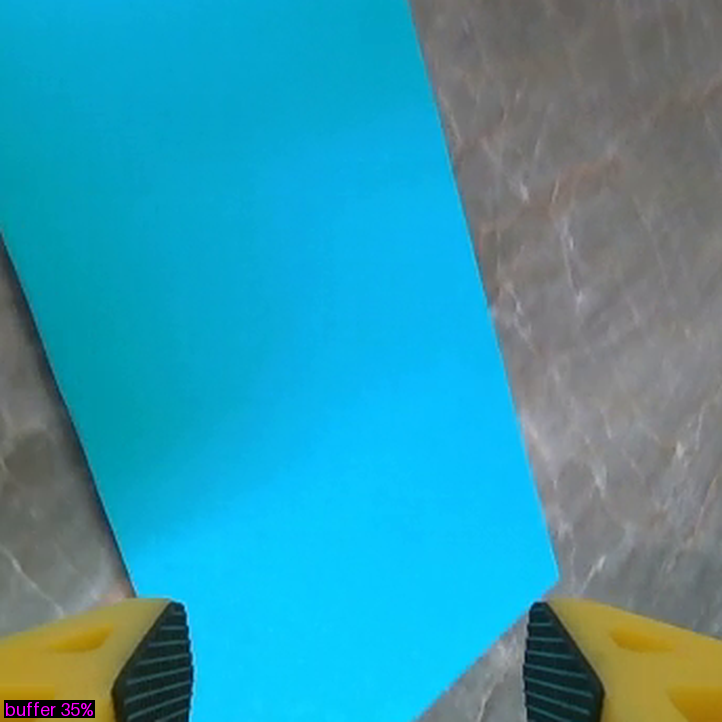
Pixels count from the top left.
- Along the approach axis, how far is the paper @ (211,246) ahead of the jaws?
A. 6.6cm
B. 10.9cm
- A
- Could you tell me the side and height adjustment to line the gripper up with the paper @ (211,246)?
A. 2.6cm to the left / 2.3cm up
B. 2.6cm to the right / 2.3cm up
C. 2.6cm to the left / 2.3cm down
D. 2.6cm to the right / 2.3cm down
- A
